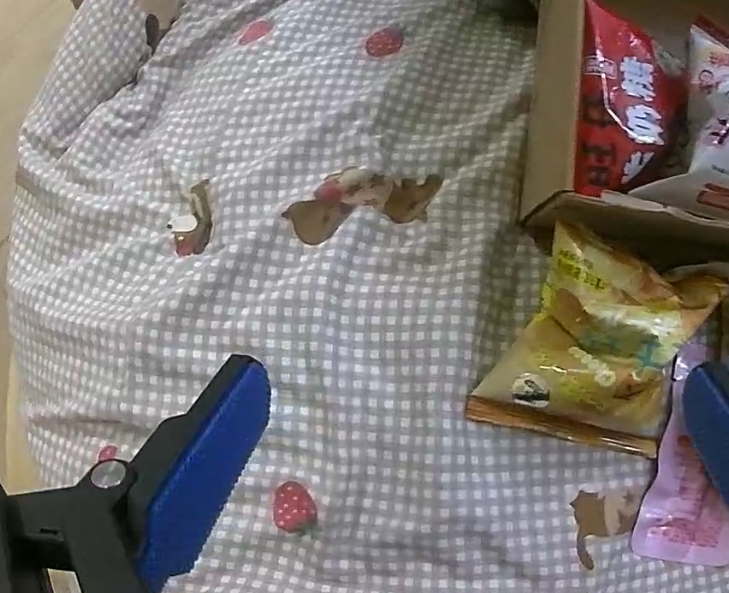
> I'd like to know which is nearer the camera: the surface at (433, 103) or the surface at (650, 45).
A. the surface at (433, 103)
B. the surface at (650, 45)
B. the surface at (650, 45)
> Figure out whether the surface at (425, 268) or the surface at (401, 546) is nearer the camera.
A. the surface at (401, 546)
B. the surface at (425, 268)
A. the surface at (401, 546)
> Depth of the surface at (109, 456) from the viewer?
A. 12 cm
B. 23 cm
B. 23 cm
> how far apart the surface at (38, 187) and the surface at (109, 456)
A. 17 cm
B. 48 cm
C. 34 cm
D. 24 cm
A. 17 cm
> Is the separation between the surface at (307, 190) and the camera under 10 cm?
A. Yes
B. No
B. No
> Tell me how far into the scene the surface at (38, 187) sits, measured from the camera.
A. 97 cm
B. 28 cm
C. 52 cm
B. 28 cm
